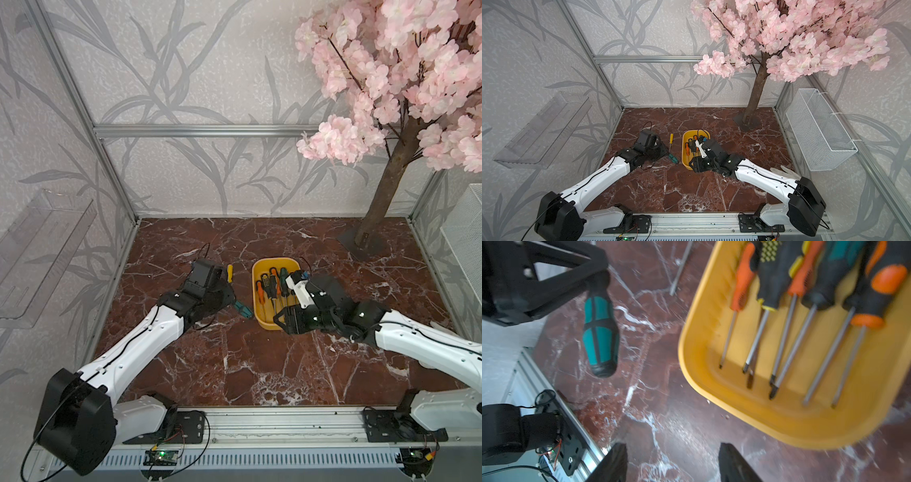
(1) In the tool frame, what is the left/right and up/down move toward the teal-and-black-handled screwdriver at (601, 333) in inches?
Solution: 2 in to the left / 1 in up.
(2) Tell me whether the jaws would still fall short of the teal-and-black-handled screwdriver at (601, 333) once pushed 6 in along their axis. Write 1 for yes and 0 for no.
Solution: 0
